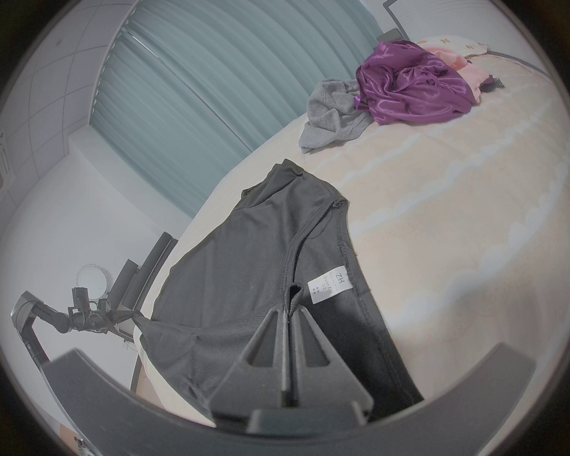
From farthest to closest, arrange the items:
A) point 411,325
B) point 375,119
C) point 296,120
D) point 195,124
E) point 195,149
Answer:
point 195,149, point 195,124, point 296,120, point 375,119, point 411,325

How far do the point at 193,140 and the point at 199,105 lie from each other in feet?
1.356

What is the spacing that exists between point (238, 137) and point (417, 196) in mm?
1689

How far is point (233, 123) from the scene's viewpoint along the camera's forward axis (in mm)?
1307

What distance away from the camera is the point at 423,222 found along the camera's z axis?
3.58 inches

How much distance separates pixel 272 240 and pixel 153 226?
8.393 ft

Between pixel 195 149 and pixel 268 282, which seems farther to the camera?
pixel 195 149

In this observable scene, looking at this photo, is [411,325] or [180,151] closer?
[411,325]

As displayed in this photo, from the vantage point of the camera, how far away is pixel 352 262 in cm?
11.1

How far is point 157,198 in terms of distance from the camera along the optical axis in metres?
1.972

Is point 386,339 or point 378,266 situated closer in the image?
point 386,339

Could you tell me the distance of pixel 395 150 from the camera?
150 millimetres

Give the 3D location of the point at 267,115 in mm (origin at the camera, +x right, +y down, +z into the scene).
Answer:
(-162, -1046, 1235)

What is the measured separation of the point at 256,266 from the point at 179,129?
202.7 cm

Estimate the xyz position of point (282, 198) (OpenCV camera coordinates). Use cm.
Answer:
(-0.2, -4.5, 23.2)

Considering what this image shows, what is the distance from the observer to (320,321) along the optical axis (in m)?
0.097

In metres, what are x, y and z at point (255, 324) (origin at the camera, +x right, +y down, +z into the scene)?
(-0.026, 0.085, 0.120)

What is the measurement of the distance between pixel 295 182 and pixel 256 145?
1472mm

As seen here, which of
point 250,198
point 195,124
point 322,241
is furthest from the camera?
point 195,124

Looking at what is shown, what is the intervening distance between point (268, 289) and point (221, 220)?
338 mm

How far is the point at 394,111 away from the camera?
15.9 cm

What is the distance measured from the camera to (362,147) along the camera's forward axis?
19.7 cm

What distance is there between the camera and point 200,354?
12.9cm
